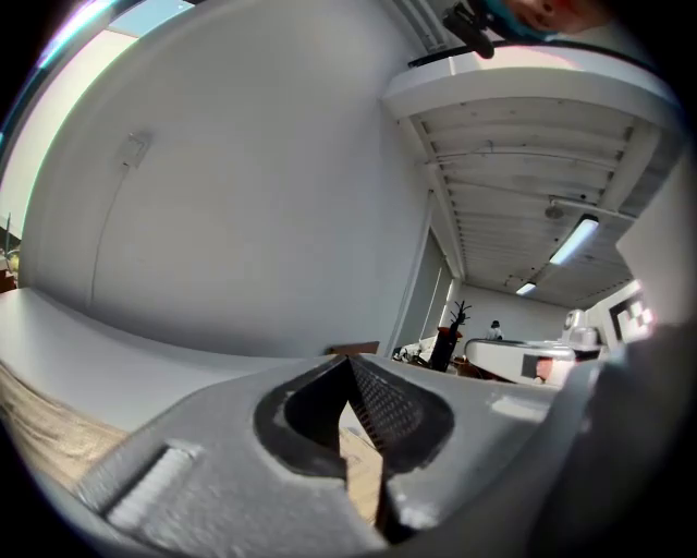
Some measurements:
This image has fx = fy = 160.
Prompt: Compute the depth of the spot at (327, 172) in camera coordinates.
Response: 682mm

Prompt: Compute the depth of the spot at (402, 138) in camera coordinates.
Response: 1055mm

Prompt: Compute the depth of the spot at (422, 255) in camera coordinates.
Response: 1589mm

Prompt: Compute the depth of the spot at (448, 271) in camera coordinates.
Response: 3562mm

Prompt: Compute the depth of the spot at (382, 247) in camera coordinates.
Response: 1109mm

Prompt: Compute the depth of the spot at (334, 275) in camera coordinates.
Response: 839mm

